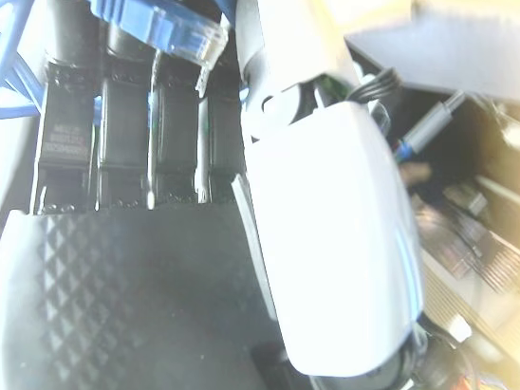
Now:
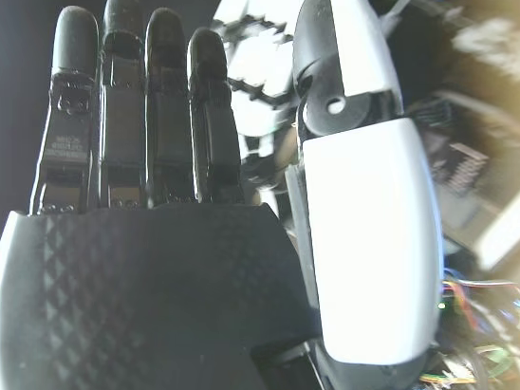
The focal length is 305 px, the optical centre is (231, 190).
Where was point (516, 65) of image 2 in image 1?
out of view
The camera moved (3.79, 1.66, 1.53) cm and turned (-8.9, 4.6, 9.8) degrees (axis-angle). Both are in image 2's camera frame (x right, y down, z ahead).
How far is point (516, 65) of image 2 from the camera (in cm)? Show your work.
In image 1: out of view, so can't triangulate
Estimated depth ~ 83.5 cm
